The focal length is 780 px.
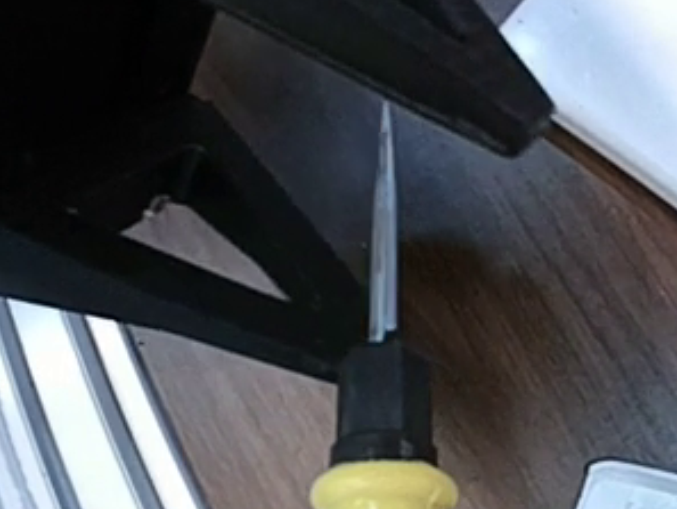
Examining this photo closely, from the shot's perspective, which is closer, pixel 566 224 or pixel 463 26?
pixel 463 26

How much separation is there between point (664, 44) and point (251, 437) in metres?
0.157

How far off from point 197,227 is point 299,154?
0.126 feet

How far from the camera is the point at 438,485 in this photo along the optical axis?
9.1cm

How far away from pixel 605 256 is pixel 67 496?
179 mm

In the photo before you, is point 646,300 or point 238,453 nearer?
point 646,300

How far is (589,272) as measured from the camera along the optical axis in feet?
0.643

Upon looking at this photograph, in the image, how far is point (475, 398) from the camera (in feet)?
0.648

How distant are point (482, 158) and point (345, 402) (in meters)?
0.130

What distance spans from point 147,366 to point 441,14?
0.533 feet

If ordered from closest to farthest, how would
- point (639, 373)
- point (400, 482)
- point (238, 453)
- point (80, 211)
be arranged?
1. point (400, 482)
2. point (80, 211)
3. point (639, 373)
4. point (238, 453)

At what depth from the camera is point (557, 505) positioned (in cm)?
18.3

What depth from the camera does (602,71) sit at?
19.2 centimetres

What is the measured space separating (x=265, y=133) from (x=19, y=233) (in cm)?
12.4

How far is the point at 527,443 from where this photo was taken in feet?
0.622

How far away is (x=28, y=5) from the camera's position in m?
0.113

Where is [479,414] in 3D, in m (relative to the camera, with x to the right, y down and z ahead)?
(0.036, 0.042, 0.196)

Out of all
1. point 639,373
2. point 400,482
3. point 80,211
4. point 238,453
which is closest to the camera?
point 400,482

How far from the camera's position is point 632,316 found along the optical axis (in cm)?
18.9

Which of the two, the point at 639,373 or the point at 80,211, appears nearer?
the point at 80,211

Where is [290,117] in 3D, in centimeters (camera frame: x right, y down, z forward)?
(-1.5, -4.3, 24.0)

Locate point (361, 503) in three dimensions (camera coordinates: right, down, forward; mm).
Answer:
(3, 30, 89)

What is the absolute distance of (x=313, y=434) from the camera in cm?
20.9
